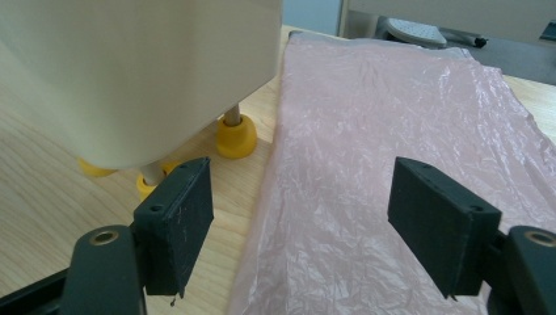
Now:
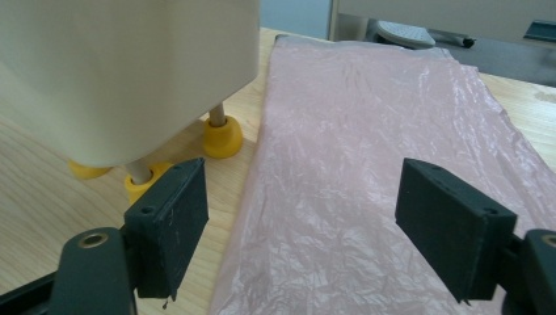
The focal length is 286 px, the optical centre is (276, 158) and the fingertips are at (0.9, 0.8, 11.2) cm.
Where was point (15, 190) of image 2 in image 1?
[23, 187]
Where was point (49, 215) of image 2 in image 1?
[58, 214]
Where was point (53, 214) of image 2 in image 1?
[62, 213]
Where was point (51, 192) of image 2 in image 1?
[60, 189]
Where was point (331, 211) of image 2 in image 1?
[351, 217]
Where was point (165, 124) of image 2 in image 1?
[181, 123]
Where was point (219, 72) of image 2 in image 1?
[240, 70]
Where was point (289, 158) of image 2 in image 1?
[306, 160]
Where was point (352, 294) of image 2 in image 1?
[374, 308]
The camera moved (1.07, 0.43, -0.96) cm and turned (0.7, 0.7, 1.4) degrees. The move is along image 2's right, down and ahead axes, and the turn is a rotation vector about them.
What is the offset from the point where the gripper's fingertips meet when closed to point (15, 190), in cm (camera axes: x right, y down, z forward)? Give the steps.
Same point in image 1: (23, 187)
Lens distortion: small
Without the rotation = (23, 187) rotated by (-0.7, -0.7, -1.4) degrees = (17, 197)
Disparity in y = 197 - 190 = 7 px, too small to triangulate
Depth by eye ≈ 22.8 cm
Right of the camera ≈ -21.1 cm
Down from the camera ≈ 2.6 cm
From the fingertips = (right, down, depth) - fingertips = (-21.1, 2.6, 22.8) - (0.9, 0.8, 11.2) = (-22.0, 1.8, 11.6) cm
Between the fingers? no
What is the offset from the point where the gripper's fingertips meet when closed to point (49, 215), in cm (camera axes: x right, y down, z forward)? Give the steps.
Same point in image 1: (58, 214)
Lens distortion: small
Without the rotation = (58, 214) rotated by (-0.7, -0.7, -1.4) degrees = (53, 224)
Disparity in y = 224 - 215 = 9 px, too small to triangulate
Depth by eye ≈ 21.1 cm
Right of the camera ≈ -17.0 cm
Down from the camera ≈ 4.3 cm
From the fingertips = (right, down, depth) - fingertips = (-17.0, 4.3, 21.1) - (0.9, 0.8, 11.2) = (-17.9, 3.5, 9.9) cm
Between the fingers? no
